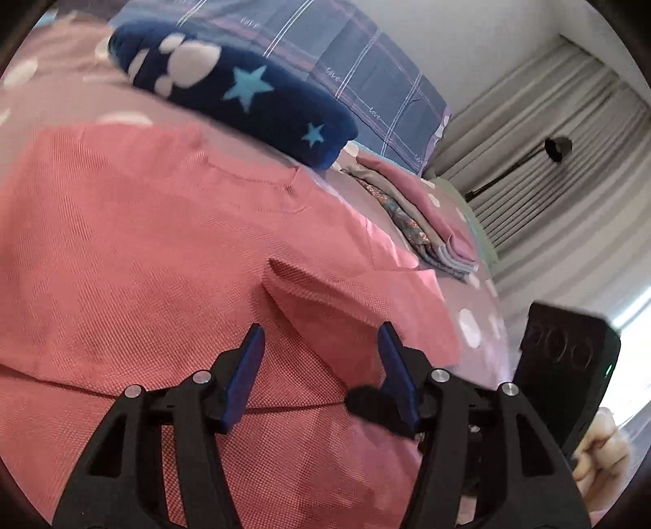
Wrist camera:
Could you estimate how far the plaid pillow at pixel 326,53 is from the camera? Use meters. About 0.645m.
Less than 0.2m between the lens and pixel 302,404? Yes.
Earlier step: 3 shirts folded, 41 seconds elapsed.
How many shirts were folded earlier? 3 shirts
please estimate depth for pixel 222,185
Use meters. About 0.193m.
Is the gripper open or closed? It's open.
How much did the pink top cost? I can't tell its price from the photo.
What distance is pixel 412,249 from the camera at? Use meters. About 0.387m.
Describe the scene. A pink knit top is spread out on a bed with polka-dot bedding, with black gripper jaws in front of it. Behind it are a navy fabric item with stars and dots, a plaid pillow and a stack of folded cloth. Pale curtains hang in the background.
